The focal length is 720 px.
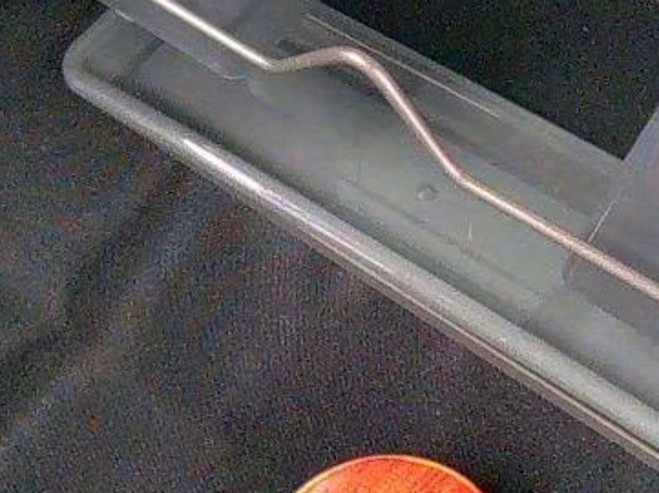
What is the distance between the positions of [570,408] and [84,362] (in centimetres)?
13.7

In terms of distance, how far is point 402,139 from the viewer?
218 millimetres

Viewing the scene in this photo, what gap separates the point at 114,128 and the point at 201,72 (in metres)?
0.035

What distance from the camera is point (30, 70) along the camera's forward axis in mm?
249

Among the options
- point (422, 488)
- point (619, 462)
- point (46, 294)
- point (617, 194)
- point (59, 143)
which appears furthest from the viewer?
point (59, 143)

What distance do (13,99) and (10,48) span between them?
0.071 feet

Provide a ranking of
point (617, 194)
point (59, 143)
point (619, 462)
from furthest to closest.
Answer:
point (59, 143)
point (619, 462)
point (617, 194)

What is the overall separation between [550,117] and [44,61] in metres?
0.172

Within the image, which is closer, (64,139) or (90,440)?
(90,440)

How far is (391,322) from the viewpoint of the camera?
0.680 ft

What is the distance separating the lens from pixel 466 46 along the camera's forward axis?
0.823ft

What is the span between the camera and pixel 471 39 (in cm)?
25.2

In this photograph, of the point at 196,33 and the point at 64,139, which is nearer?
the point at 196,33

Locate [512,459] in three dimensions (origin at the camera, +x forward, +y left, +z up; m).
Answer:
(0.190, -0.049, -0.058)

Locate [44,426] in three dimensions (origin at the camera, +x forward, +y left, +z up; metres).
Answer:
(0.199, 0.080, -0.050)

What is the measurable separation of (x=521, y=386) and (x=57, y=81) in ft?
0.590

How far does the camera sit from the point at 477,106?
0.727 ft

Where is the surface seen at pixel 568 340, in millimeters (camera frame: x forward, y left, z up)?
(190, -64, -25)

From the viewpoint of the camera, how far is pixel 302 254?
0.712 ft

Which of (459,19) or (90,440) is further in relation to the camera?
(459,19)

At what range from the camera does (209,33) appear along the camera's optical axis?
0.152 meters

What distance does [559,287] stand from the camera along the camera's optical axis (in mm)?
196
